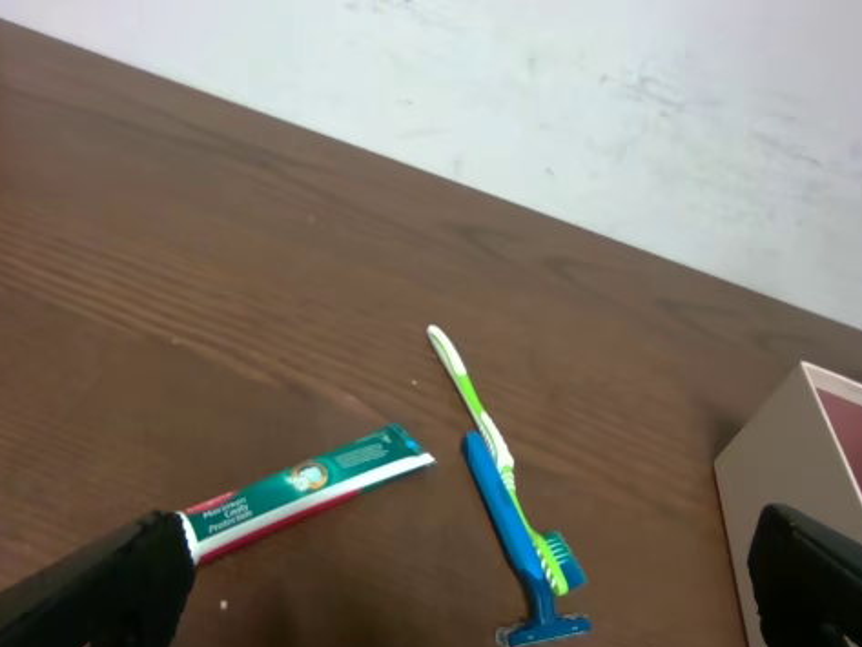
<question>Suppose the picture is spun 180°: on which side of the toothpaste tube at (256, 511) does the toothbrush at (558, 564) land, right or left?</question>
<answer>left</answer>
<question>Would pushing the toothpaste tube at (256, 511) away from the toothbrush at (558, 564) send it rightward in this image?</question>
<answer>no</answer>
